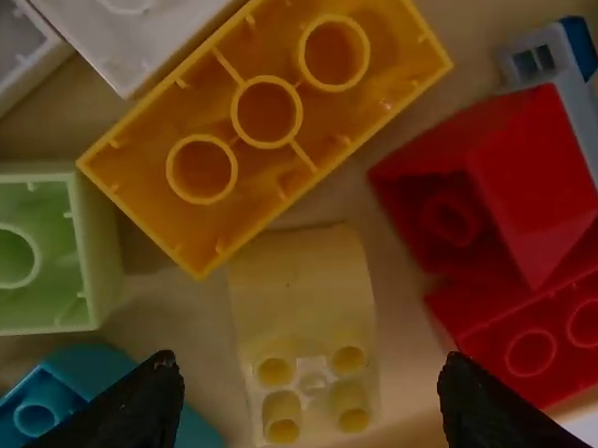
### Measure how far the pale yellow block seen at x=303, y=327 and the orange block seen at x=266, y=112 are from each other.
approximately 4.8 centimetres

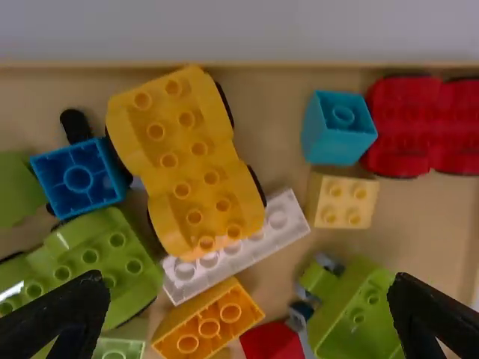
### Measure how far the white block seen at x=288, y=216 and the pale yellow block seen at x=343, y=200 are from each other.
approximately 3.5 centimetres

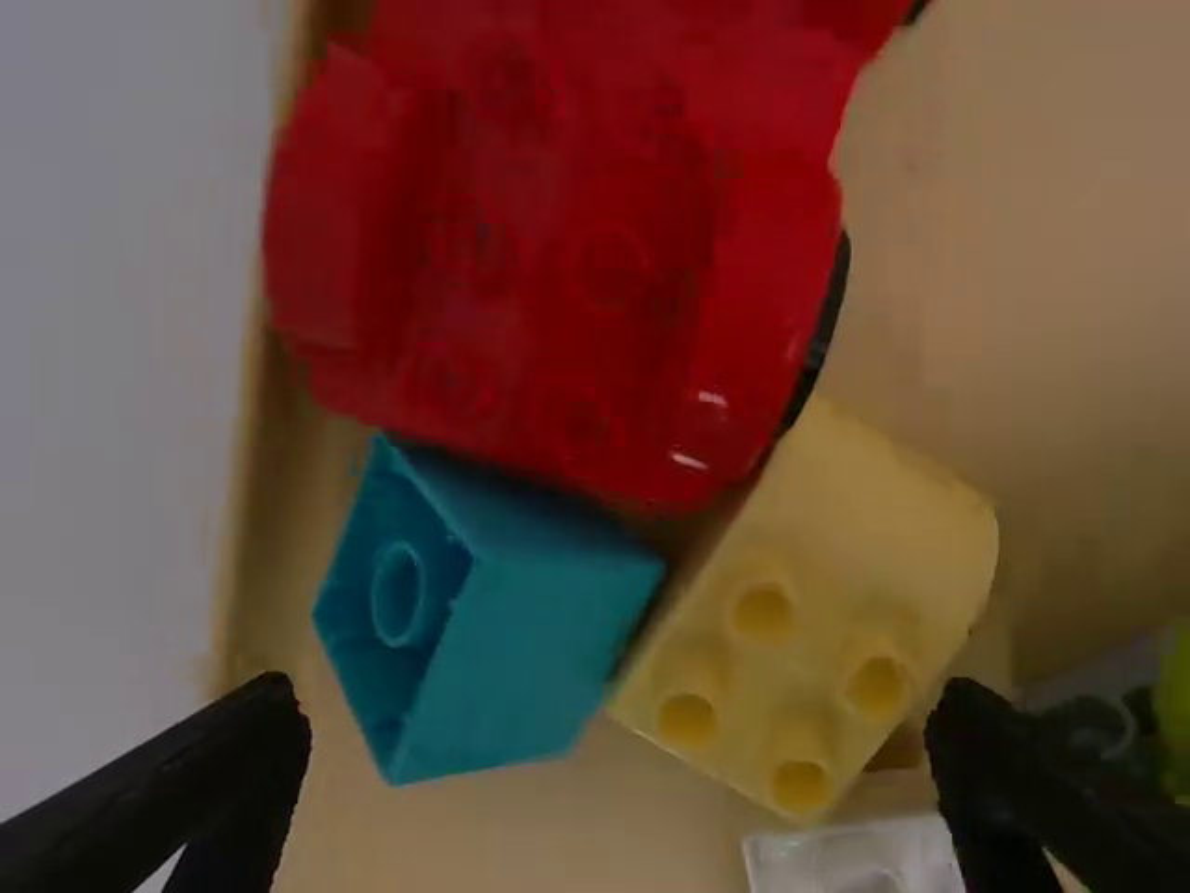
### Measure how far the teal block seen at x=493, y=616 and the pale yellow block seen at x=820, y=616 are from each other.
approximately 4.0 centimetres

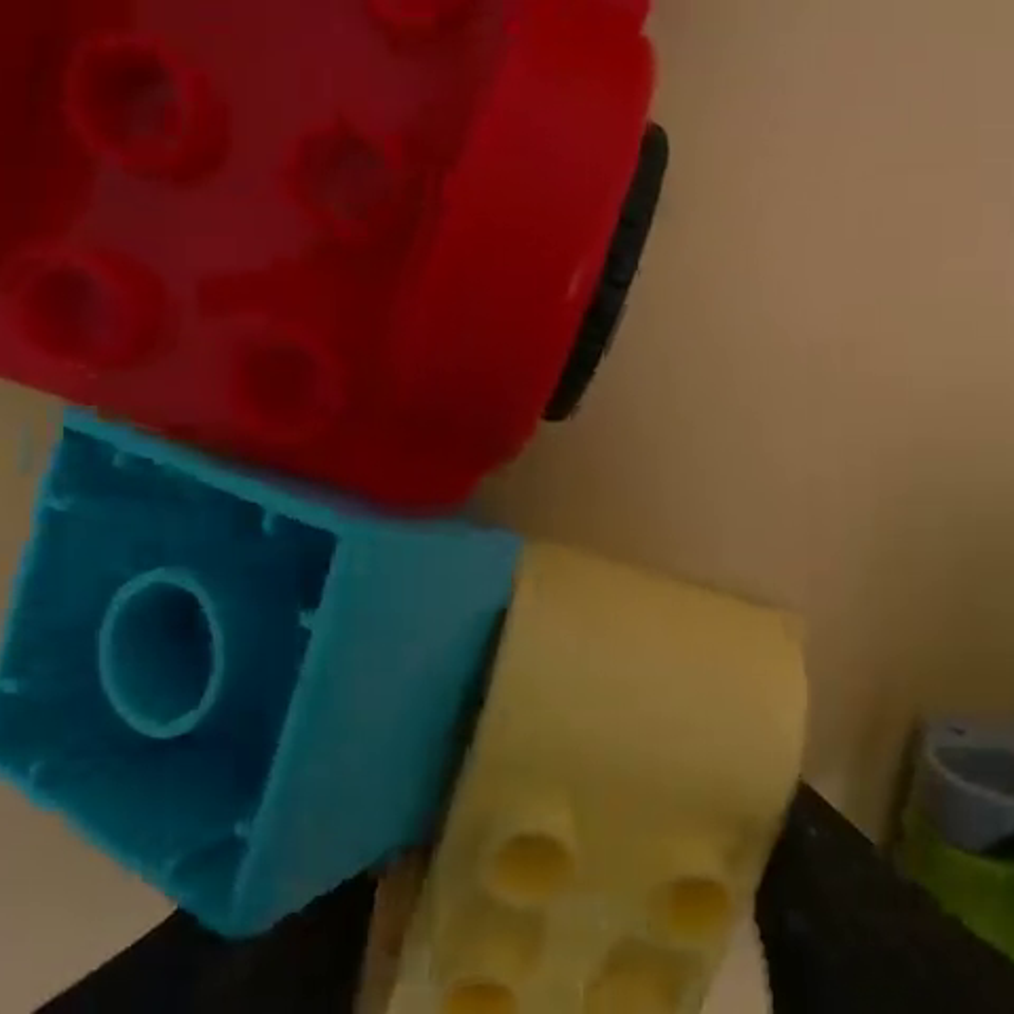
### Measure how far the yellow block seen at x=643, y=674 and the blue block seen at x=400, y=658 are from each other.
approximately 2.2 centimetres

